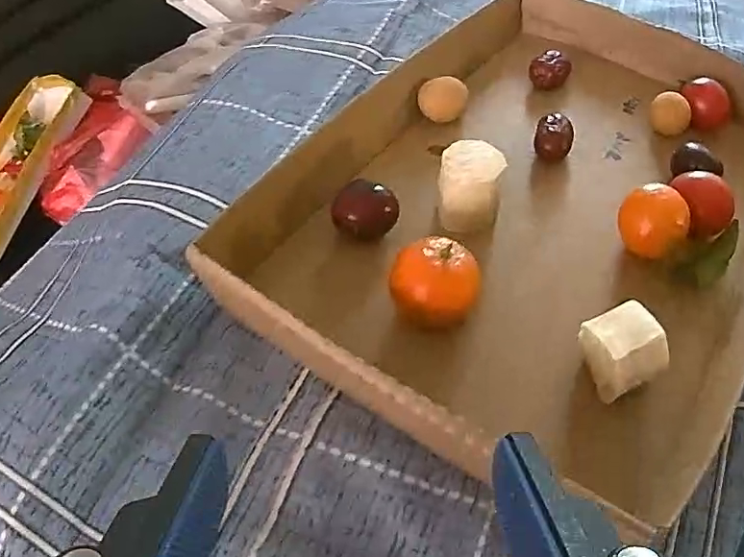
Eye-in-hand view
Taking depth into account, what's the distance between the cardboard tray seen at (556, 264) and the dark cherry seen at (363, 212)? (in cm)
About 8.9 cm, straight-line.
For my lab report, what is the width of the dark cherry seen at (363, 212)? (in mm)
Approximately 29 mm.
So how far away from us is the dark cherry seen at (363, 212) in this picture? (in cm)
Around 26.0 cm.
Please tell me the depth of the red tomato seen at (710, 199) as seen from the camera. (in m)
Close to 0.238 m.
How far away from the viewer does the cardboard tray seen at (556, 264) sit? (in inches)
The depth is 10.0 in.
